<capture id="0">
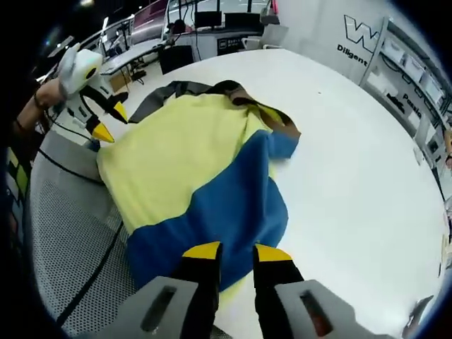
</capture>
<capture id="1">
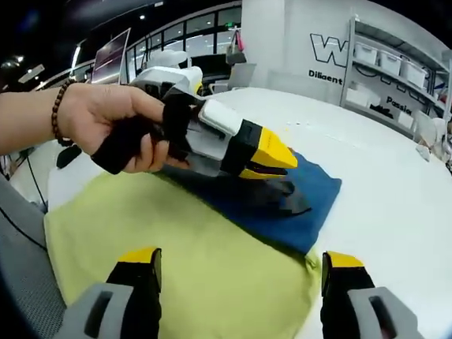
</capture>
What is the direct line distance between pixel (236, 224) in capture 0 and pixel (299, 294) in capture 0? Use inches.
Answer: 4.8 in
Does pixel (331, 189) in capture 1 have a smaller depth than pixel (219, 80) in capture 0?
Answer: yes
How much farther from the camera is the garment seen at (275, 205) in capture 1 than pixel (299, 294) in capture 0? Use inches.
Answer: 5.5 in
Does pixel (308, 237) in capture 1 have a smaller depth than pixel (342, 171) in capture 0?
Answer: yes
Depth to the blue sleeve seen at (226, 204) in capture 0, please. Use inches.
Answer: 6.7 in
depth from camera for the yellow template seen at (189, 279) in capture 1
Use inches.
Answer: 4.7 in
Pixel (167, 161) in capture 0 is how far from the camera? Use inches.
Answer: 8.8 in
